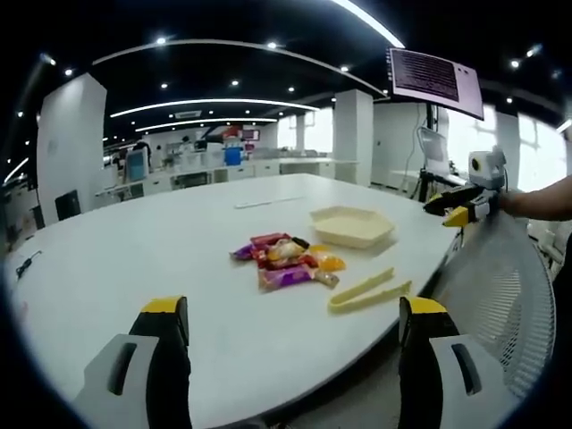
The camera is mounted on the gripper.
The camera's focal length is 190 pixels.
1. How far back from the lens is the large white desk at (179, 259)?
It's roughly 0.32 m from the lens.
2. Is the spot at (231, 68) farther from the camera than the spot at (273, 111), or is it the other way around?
The spot at (273, 111) lies farther out.
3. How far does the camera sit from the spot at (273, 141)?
5.89 m from the camera.
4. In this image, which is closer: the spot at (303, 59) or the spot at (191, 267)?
Looks like the spot at (191, 267).
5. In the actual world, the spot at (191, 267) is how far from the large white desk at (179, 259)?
roughly 0.05 m
